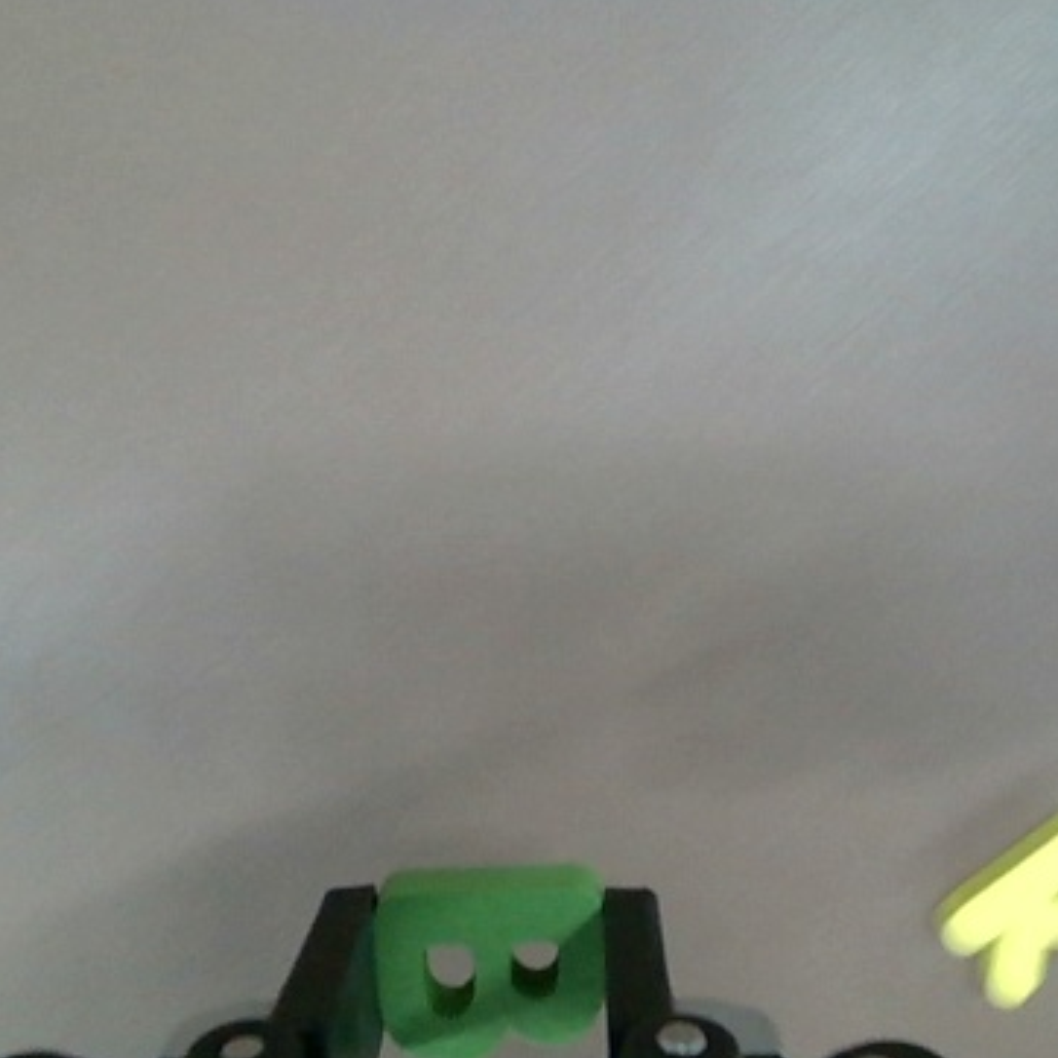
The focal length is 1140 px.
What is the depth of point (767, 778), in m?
0.216
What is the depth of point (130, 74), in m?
0.208
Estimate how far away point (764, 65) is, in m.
0.200
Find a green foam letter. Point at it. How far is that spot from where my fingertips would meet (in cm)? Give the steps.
Where the fingertips would meet: at (489, 945), depth ≈ 16.4 cm
Green foam letter: at (486, 968), depth ≈ 14.7 cm
Ahead = object depth - fingertip depth = 14.7 - 16.4 = -1.7 cm
Right of the fingertips ≈ 0.1 cm
Down from the fingertips ≈ -0.3 cm
Straight-line distance = √(ahead² + right² + down²) = √((-1.7)² + 0.1² + (-0.3)²) = 1.7 cm
